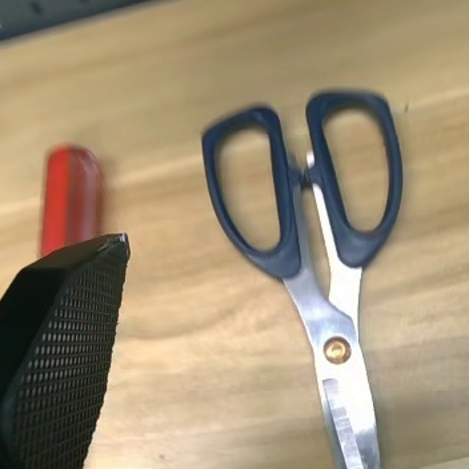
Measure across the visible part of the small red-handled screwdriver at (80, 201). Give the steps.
Physical size ≈ 2.6 cm
Edge pixels: (43, 199), (105, 203)
Size in pixels = √((105 − 43)² + (203 − 199)²) = 62 px
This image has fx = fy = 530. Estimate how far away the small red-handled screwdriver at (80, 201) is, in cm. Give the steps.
Depth = focal length × physical size / size in pixels = 530 × 2.6 / 62 = 22.2 cm
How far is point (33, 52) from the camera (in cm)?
27.2
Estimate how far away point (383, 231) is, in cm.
20.3
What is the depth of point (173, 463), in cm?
18.8
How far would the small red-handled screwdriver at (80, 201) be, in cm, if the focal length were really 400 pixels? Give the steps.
Depth = focal length × physical size / size in pixels = 400 × 2.6 / 62 = 16.8 cm
